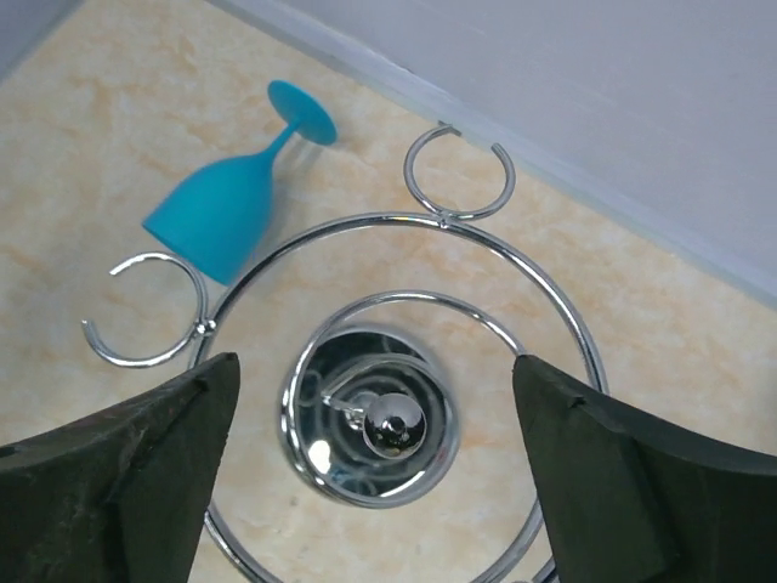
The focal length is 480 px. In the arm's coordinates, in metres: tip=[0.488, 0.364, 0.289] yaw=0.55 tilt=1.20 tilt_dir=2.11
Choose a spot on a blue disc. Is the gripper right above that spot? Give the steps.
Blue disc: at (295, 106)
Going straight down, the gripper lands at: (371, 418)
Error right in the image ~ -0.070 m
Error up in the image ~ 0.260 m
Image right, in the arm's axes = (cos(yaw), sin(yaw)) = (cos(0.55), sin(0.55)) = (0.853, 0.523)
Image up, in the arm's axes = (-sin(yaw), cos(yaw)) = (-0.523, 0.853)
Move = error right * image right + error up * image up = -0.070 * (0.853, 0.523) + 0.260 * (-0.523, 0.853) = (-0.196, 0.185) m
New position = tip + move = (0.488, 0.364) + (-0.196, 0.185) = (0.292, 0.549) m
Length of the move = sqrt((-0.196)**2 + 0.185**2) = 0.270 m
Lined up (within 0.02 m)? 0.270 >= 0.02, so no
